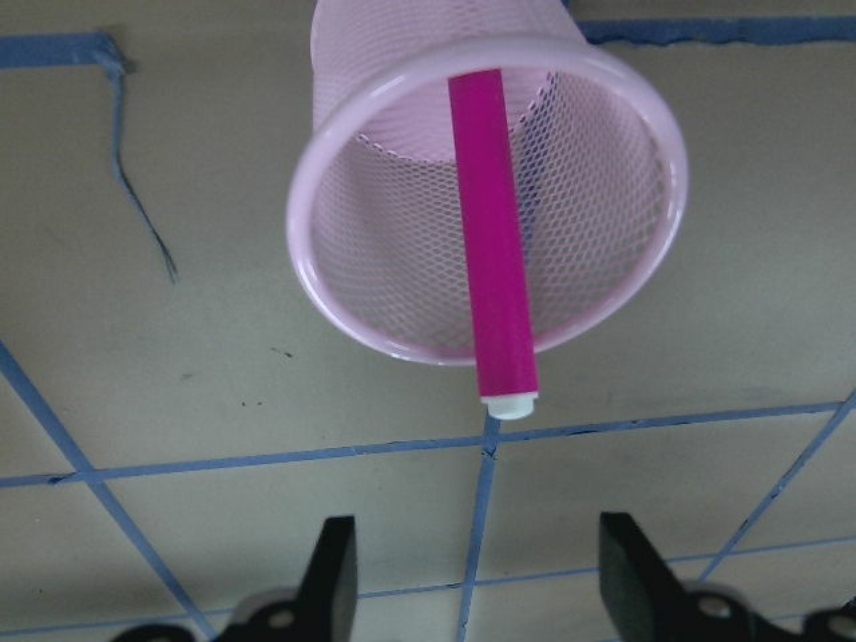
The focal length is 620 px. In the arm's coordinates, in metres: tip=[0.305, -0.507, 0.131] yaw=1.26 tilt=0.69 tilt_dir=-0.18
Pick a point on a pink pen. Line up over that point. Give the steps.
Pink pen: pixel (492, 241)
Spot straight below the gripper: (418, 230)
Gap right in the image ~ 0.008 m
Gap up in the image ~ 0.070 m
Image right, in the arm's axes = (cos(yaw), sin(yaw)) = (cos(1.26), sin(1.26)) = (0.306, 0.952)
Image up, in the arm's axes = (-sin(yaw), cos(yaw)) = (-0.952, 0.306)
Move = gap right * image right + gap up * image up = 0.008 * (0.306, 0.952) + 0.070 * (-0.952, 0.306) = (-0.064, 0.029) m
Goal = tip + move = (0.305, -0.507) + (-0.064, 0.029) = (0.241, -0.478) m
Length of the move = sqrt((-0.064)**2 + 0.029**2) = 0.070 m
Lined up already (within 0.02 m)? 0.070 >= 0.02, so no
